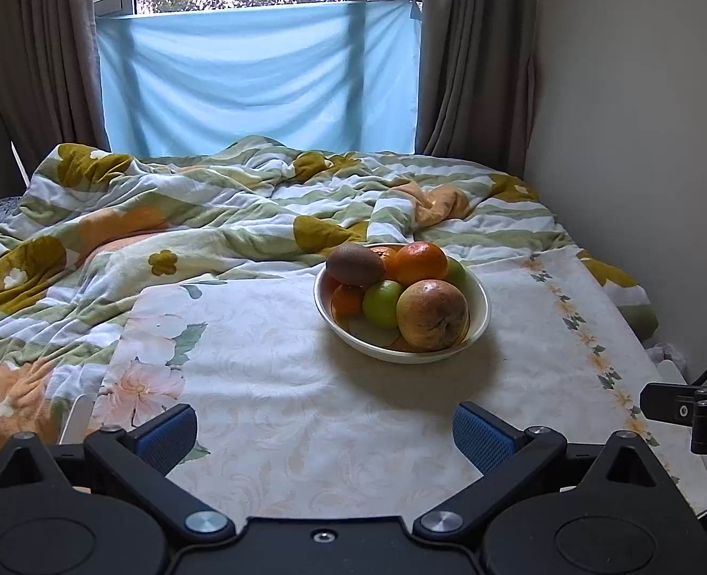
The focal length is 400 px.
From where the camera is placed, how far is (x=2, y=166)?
1033 mm

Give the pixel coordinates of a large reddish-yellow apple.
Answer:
(433,315)

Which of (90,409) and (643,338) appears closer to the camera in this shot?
(90,409)

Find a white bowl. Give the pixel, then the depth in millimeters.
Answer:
(480,317), 418 millimeters

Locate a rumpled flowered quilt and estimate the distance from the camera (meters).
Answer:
(164,221), 0.897 meters

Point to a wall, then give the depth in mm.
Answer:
(646, 156), 800 mm

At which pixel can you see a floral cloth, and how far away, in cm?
(271, 397), 35.0 cm

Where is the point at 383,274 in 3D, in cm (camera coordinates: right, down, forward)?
(3.1, -1.3, 41.8)

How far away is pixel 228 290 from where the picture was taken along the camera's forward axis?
18.62 inches

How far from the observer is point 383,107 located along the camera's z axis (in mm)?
1522

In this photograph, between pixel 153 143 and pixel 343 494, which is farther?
pixel 153 143

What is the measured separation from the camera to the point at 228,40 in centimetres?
125.5

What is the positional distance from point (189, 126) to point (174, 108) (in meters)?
0.10

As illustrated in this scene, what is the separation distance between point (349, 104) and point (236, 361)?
1380 millimetres

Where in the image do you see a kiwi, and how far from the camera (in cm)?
(355, 264), 40.5 cm

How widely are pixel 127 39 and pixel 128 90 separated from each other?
222mm

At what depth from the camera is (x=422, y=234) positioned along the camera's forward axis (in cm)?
96.9

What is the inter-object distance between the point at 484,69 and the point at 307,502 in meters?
1.52

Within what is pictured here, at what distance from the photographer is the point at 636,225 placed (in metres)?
0.88

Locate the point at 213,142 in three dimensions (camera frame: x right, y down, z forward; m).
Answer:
(-0.557, -0.596, 1.479)

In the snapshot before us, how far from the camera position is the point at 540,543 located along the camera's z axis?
0.05m

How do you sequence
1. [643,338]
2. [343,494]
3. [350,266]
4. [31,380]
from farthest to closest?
[643,338], [31,380], [350,266], [343,494]

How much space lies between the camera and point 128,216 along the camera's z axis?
84.8cm
